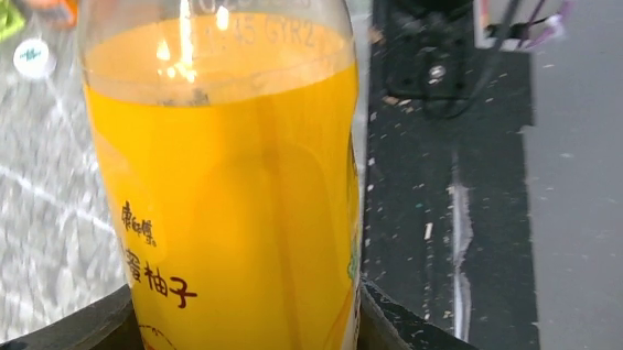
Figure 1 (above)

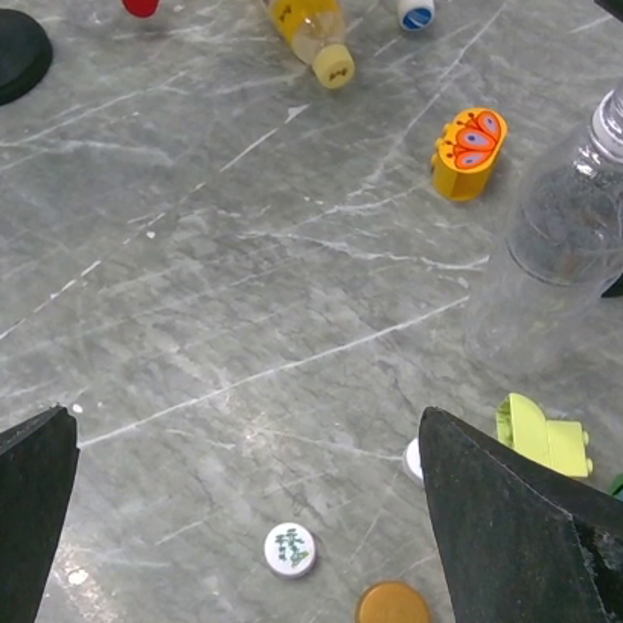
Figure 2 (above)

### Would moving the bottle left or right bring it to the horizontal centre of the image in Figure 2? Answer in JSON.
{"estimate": "left"}

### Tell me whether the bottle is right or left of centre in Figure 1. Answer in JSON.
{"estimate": "left"}

